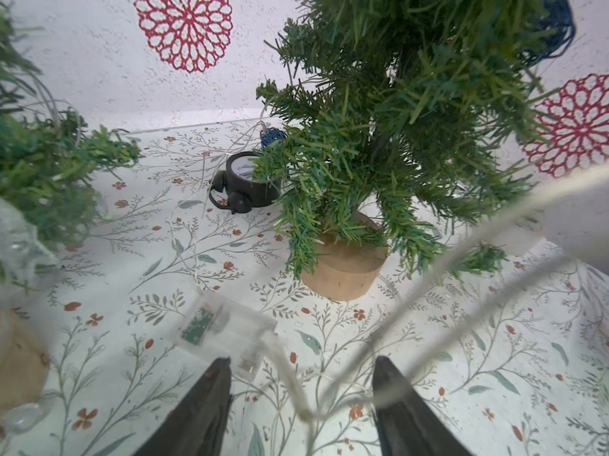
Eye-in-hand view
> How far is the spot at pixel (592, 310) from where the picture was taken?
The camera is 14.7 in from the spot at pixel (592, 310).
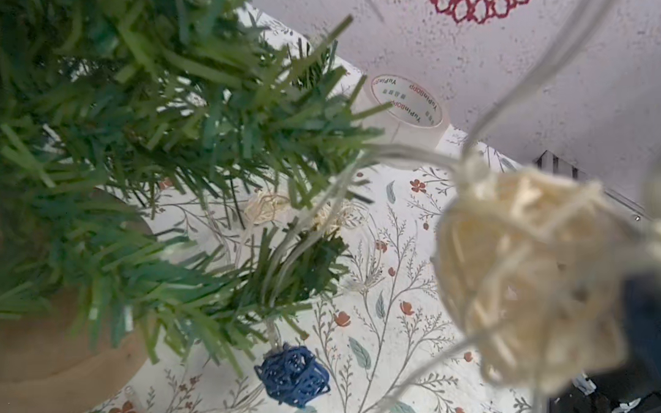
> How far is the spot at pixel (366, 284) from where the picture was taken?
The camera is 12.2 in from the spot at pixel (366, 284).
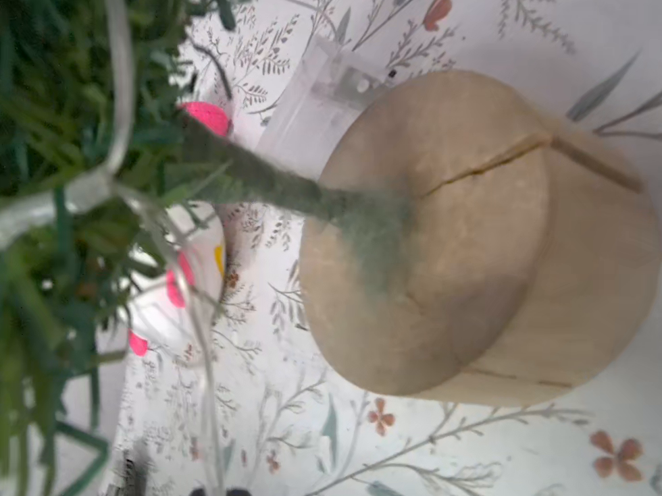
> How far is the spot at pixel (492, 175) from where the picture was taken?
The camera is 5.2 in from the spot at pixel (492, 175).
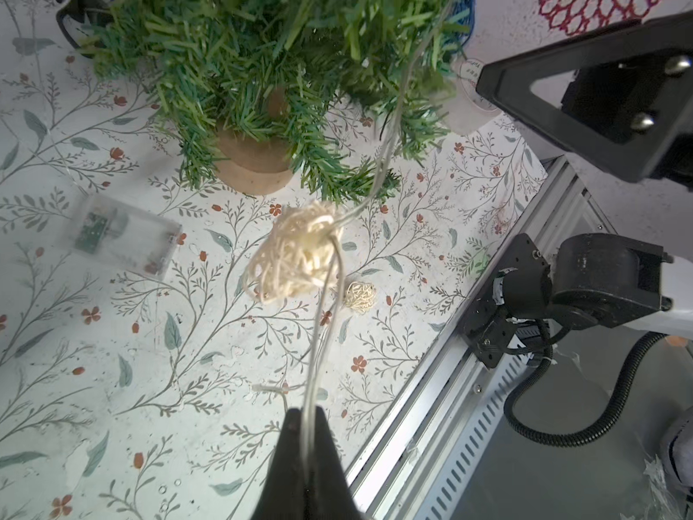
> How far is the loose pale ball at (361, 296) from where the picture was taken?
The camera is 13.3 in from the loose pale ball at (361, 296).
